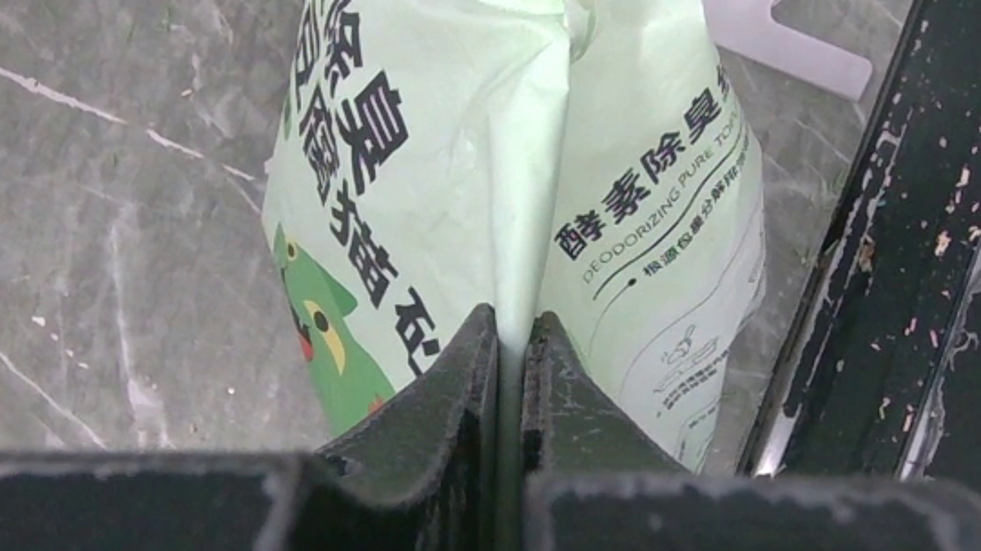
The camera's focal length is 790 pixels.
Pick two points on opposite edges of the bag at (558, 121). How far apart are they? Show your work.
Actual size ≈ 12.8 cm
Endpoints: (290, 94), (755, 142)
Size in the image = √((755 - 290)² + (142 - 94)²) = 467 px
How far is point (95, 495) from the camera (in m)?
0.033
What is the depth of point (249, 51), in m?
0.382
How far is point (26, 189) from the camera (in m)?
0.373
